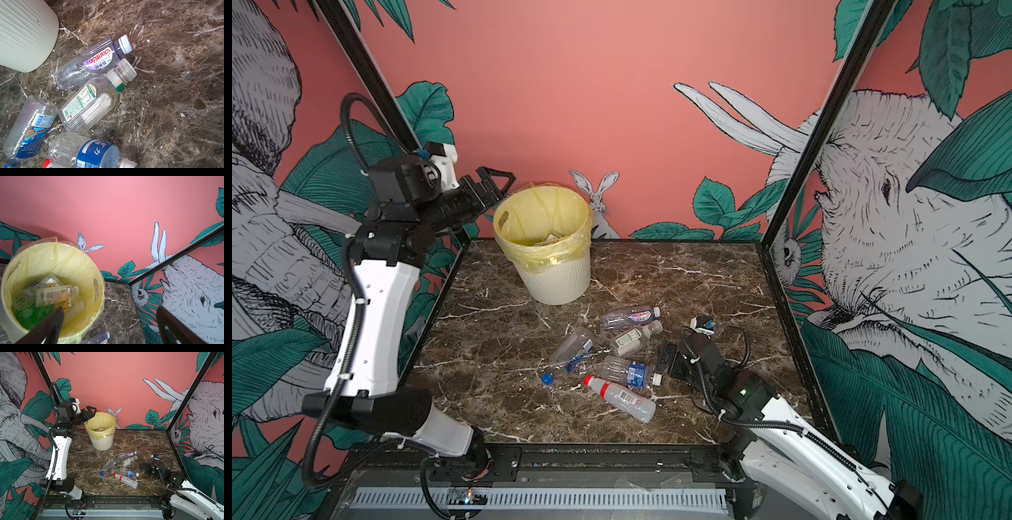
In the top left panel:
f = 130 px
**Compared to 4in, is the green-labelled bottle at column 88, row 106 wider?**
Nope.

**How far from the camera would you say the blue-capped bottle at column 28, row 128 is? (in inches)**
11.3

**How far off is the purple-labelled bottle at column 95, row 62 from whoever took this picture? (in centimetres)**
26.4

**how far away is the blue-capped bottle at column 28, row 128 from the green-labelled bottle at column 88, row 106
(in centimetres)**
15.8

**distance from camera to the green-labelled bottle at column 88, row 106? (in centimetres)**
23.6

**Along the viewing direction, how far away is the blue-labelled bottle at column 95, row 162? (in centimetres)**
20.2

